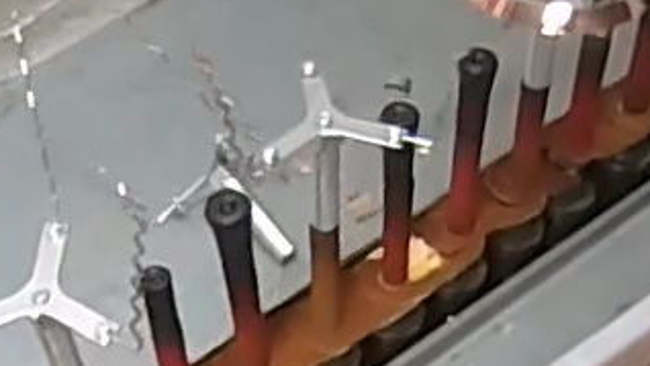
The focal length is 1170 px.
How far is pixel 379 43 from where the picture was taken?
901 millimetres

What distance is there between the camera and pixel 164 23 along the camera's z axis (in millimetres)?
907

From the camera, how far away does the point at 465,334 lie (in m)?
0.718

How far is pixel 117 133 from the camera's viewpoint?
807mm

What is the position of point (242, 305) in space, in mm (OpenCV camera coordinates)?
(-45, 66, 627)

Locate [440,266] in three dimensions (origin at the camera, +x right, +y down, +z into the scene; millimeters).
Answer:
(72, 52, 729)

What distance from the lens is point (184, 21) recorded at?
90.8cm

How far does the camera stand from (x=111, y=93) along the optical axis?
2.687ft

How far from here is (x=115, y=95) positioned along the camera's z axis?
82.0 cm

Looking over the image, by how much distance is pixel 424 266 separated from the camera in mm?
727

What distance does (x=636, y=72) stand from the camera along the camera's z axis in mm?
780

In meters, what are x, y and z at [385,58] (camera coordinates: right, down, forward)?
(0.046, -0.095, 0.903)
